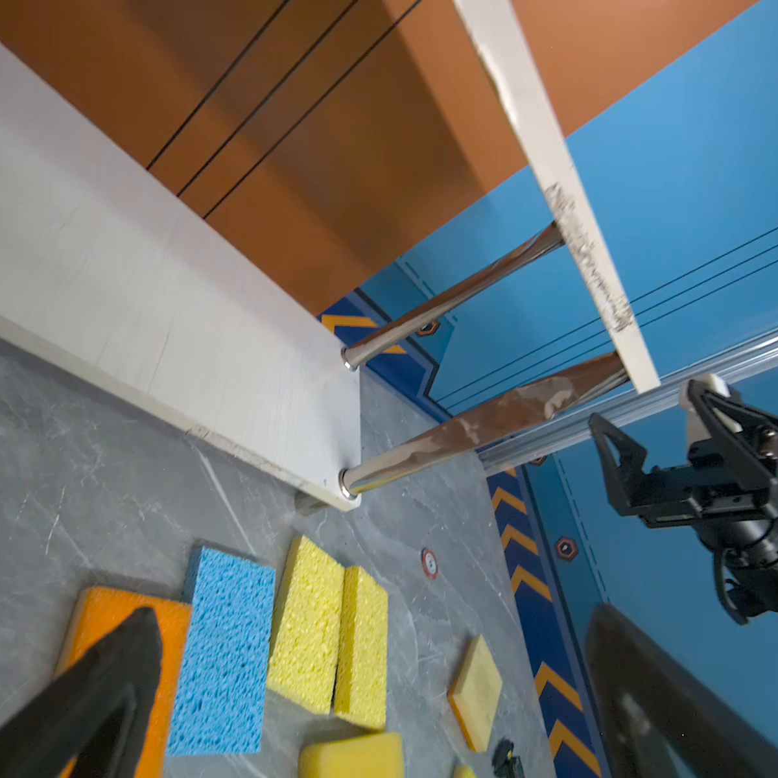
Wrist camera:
To swap the thick yellow sponge located at 363,617 and the orange foam sponge located at 104,606, which way should someone at the camera slide the thick yellow sponge located at 363,617, right or left?
Left

If I stand where the camera is, which way do I move my hand to go from the thick yellow sponge located at 363,617 to the orange foam sponge located at 104,606, right or left?
Left

Using a heat-style depth colormap where near is light and far is dark, would the thick yellow sponge located at 363,617 or the orange foam sponge located at 104,606 be the darker patch? Answer the thick yellow sponge located at 363,617 or the orange foam sponge located at 104,606.
The thick yellow sponge

